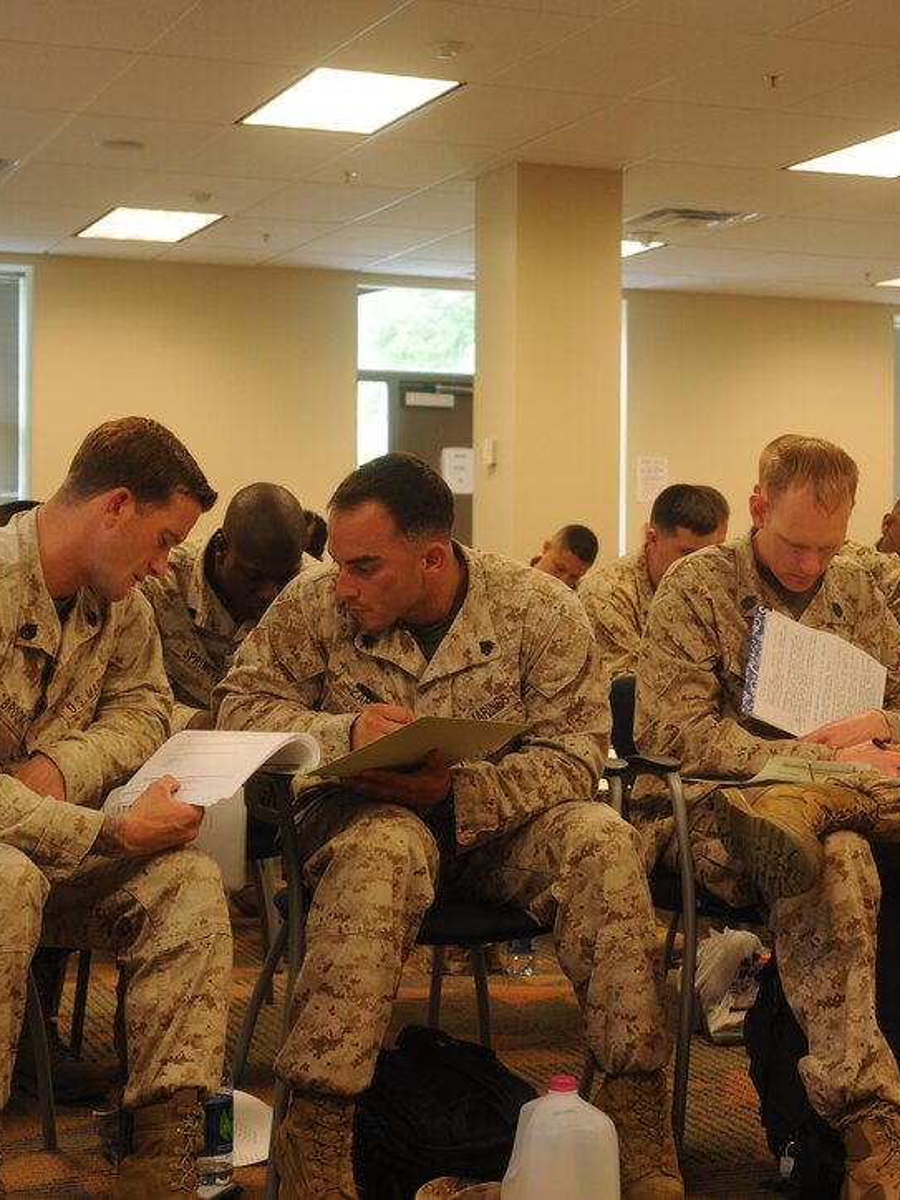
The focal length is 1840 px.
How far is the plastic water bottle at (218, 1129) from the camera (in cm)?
323.8
